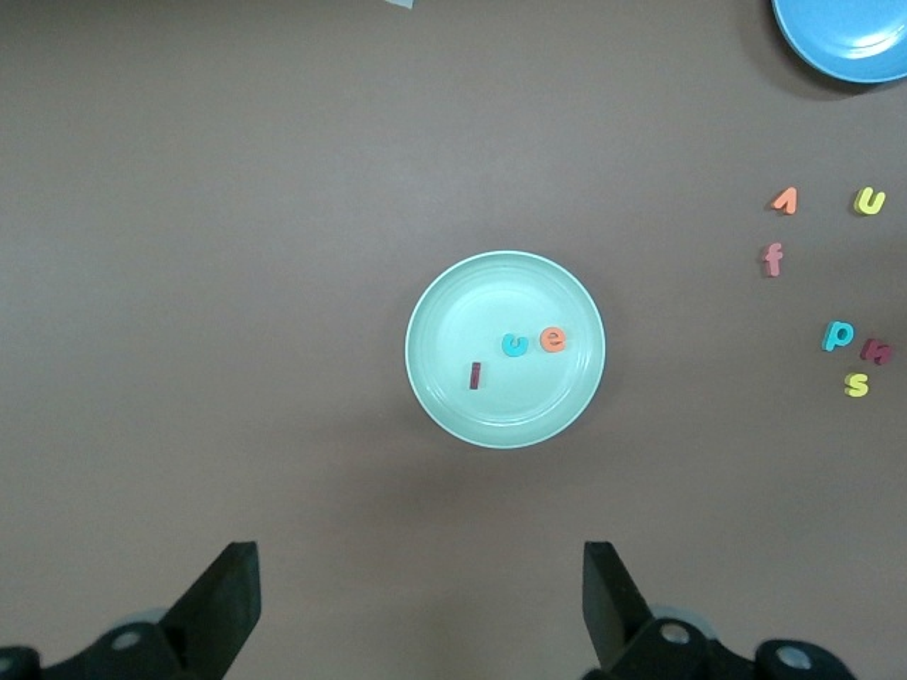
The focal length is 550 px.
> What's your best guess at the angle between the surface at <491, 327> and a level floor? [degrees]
1
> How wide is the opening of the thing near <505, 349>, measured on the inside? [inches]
7
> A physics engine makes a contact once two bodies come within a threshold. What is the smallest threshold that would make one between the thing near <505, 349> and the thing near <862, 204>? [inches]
11
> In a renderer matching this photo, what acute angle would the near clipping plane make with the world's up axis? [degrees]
83
